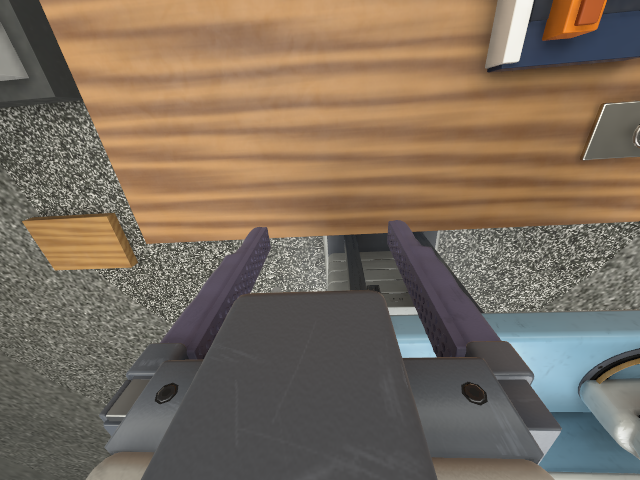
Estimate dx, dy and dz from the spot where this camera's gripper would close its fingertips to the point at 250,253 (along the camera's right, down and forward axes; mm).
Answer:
(-43, 11, -34)

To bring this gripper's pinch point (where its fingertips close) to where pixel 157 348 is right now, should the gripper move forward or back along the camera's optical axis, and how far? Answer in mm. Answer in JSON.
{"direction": "back", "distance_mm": 92}

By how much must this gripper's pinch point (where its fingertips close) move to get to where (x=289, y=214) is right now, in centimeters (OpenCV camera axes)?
(-6.2, -4.4, 28.9)

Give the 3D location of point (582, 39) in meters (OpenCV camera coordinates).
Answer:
(0.321, -0.245, 0.299)

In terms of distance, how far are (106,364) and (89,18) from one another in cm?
264.7

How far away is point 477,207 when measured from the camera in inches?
17.15

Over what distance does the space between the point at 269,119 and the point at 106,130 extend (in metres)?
0.273

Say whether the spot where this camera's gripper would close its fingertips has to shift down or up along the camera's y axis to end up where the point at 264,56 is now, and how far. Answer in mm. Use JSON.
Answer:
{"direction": "up", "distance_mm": 258}

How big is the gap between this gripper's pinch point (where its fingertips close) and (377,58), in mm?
317

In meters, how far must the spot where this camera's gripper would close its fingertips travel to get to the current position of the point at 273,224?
0.315

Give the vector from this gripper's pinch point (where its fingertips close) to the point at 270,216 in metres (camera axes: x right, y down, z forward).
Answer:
(-0.098, -0.041, 0.292)

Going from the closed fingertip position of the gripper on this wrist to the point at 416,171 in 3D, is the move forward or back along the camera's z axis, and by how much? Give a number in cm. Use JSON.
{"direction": "forward", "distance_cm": 24.4}

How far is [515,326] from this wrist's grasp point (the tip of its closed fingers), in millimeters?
322

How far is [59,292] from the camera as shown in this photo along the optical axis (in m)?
1.720

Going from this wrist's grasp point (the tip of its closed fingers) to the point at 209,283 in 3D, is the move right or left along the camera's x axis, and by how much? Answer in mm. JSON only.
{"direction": "left", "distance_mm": 55}

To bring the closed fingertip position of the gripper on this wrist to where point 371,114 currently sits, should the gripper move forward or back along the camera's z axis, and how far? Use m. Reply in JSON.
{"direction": "forward", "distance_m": 0.208}

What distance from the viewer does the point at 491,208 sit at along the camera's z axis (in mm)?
435

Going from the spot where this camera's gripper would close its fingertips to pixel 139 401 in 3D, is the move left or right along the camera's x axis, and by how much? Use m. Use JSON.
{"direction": "left", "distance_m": 0.045}

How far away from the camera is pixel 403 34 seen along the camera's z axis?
332 mm

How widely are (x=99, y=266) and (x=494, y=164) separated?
2.027 meters
